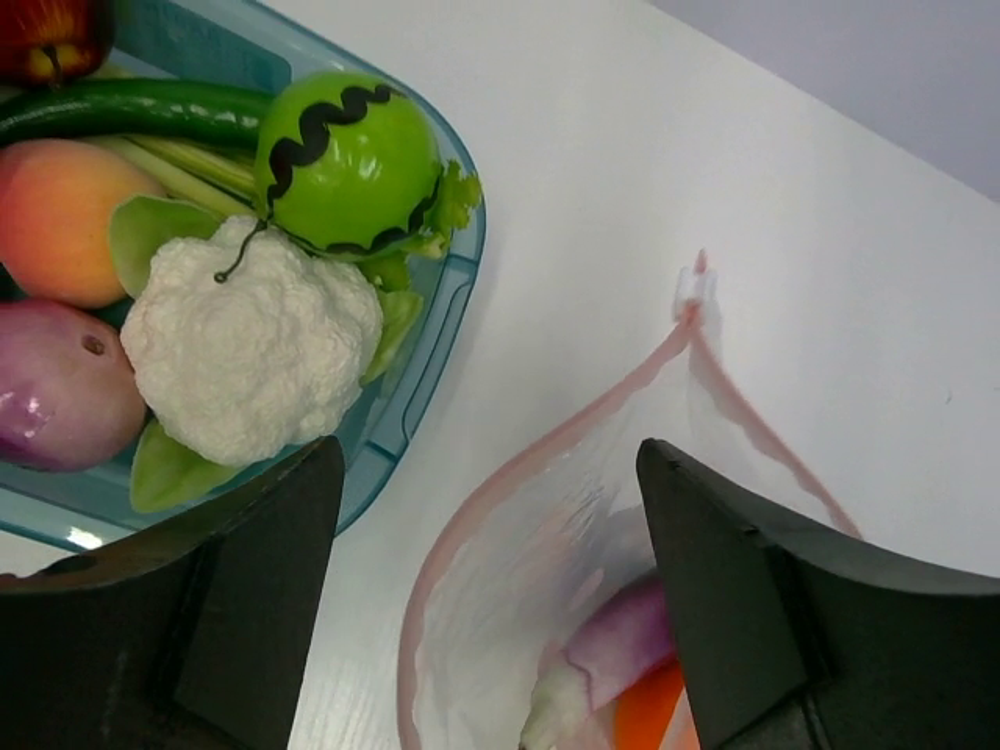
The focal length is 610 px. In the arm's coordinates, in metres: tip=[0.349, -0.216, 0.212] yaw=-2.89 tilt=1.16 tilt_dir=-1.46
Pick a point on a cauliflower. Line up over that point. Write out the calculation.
Cauliflower: at (247, 363)
Going straight down, the gripper lands at: (379, 508)
Error right in the picture ≈ -0.070 m
Error up in the picture ≈ 0.051 m
Picture right, in the arm's axes = (cos(yaw), sin(yaw)) = (cos(-2.89), sin(-2.89)) = (-0.969, -0.249)
Picture up, in the arm's axes = (-sin(yaw), cos(yaw)) = (0.249, -0.969)
Move = error right × picture right + error up × picture up = -0.070 × (-0.969, -0.249) + 0.051 × (0.249, -0.969) = (0.081, -0.032) m
Target = tip + move = (0.349, -0.216) + (0.081, -0.032) = (0.430, -0.248) m
Distance to move = √(0.081² + (-0.032)²) = 0.087 m
Already lined up (within 0.02 m)? 0.087 ≥ 0.02, so no
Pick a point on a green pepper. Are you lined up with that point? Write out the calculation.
Green pepper: at (203, 113)
Going straight down, the gripper lands at: (379, 508)
Error right in the picture ≈ -0.106 m
Error up in the picture ≈ 0.180 m
Picture right, in the arm's axes = (cos(yaw), sin(yaw)) = (cos(-2.89), sin(-2.89)) = (-0.969, -0.249)
Picture up, in the arm's axes = (-sin(yaw), cos(yaw)) = (0.249, -0.969)
Move = error right × picture right + error up × picture up = -0.106 × (-0.969, -0.249) + 0.180 × (0.249, -0.969) = (0.148, -0.148) m
Target = tip + move = (0.349, -0.216) + (0.148, -0.148) = (0.497, -0.364) m
Distance to move = √(0.148² + (-0.148)²) = 0.209 m
Lined up (within 0.02 m)? 0.209 ≥ 0.02, so no
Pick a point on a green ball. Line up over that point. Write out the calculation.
Green ball: at (349, 160)
Going straight down, the gripper lands at: (379, 508)
Error right in the picture ≈ -0.038 m
Error up in the picture ≈ 0.130 m
Picture right, in the arm's axes = (cos(yaw), sin(yaw)) = (cos(-2.89), sin(-2.89)) = (-0.969, -0.249)
Picture up, in the arm's axes = (-sin(yaw), cos(yaw)) = (0.249, -0.969)
Move = error right × picture right + error up × picture up = -0.038 × (-0.969, -0.249) + 0.130 × (0.249, -0.969) = (0.069, -0.117) m
Target = tip + move = (0.349, -0.216) + (0.069, -0.117) = (0.418, -0.333) m
Distance to move = √(0.069² + (-0.117)²) = 0.136 m
Already lined up (within 0.02 m)? 0.136 ≥ 0.02, so no
